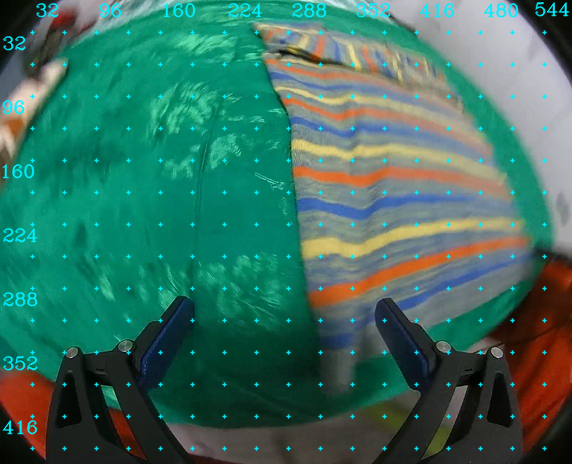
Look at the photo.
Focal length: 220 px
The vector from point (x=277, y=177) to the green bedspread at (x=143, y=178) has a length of 0.100 m.
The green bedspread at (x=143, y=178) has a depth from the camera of 0.135 m.
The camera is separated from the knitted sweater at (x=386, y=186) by 0.163 m.
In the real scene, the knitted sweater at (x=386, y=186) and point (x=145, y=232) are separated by 0.182 m, point to point.
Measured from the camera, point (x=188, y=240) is 0.126 m away.
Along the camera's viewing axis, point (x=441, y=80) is 0.310 m out.
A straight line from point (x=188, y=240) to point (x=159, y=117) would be 0.128 m long.
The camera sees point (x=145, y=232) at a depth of 0.123 m.
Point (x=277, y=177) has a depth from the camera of 0.151 m.
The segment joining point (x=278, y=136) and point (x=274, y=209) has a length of 0.068 m.
